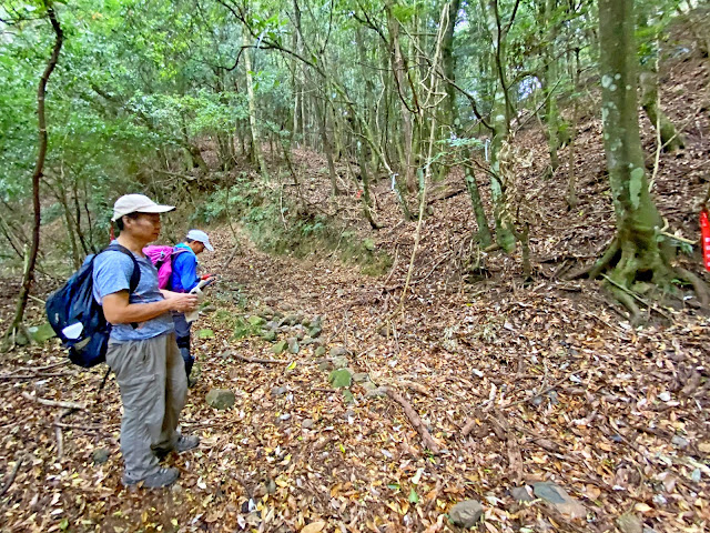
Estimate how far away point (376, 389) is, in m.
4.113
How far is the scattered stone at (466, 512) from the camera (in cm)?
262.5
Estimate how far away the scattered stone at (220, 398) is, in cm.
403.1
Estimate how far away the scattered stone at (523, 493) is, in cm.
279.5
